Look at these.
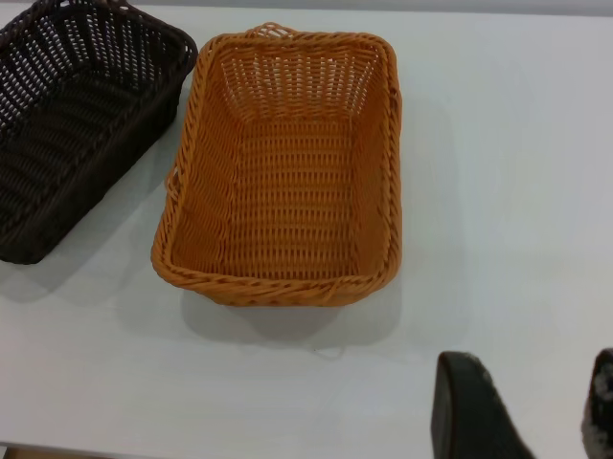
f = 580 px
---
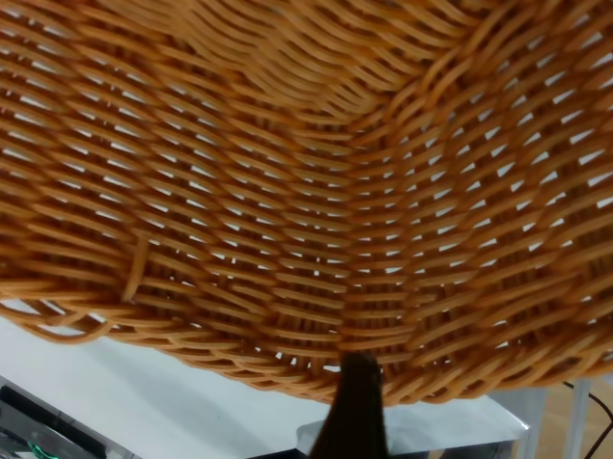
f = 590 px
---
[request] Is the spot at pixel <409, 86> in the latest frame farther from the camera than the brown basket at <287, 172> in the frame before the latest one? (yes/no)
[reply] No
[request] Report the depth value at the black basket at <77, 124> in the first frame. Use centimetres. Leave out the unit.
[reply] 64
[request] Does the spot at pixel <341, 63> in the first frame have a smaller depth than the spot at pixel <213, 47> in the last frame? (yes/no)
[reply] No
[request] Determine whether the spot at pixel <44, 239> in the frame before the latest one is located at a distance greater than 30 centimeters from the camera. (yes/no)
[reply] Yes
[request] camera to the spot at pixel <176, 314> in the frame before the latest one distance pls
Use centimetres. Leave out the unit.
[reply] 52
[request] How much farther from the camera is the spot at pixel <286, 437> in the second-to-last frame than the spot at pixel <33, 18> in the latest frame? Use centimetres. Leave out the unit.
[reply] 27
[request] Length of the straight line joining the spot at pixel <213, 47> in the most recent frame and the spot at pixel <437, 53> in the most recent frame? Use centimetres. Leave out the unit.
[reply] 8
